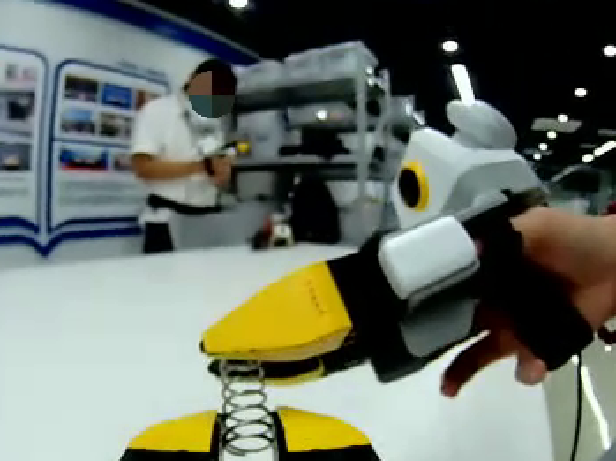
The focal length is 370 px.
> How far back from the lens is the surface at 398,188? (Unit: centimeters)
21.3 centimeters.
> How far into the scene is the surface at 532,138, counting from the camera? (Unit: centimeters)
577.7 centimeters.
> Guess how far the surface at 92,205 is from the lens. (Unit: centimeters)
215.8 centimeters.
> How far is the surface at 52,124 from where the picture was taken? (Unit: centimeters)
182.5 centimeters.
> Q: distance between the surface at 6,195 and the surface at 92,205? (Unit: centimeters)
62.1 centimeters.
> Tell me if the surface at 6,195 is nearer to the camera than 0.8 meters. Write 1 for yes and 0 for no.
0
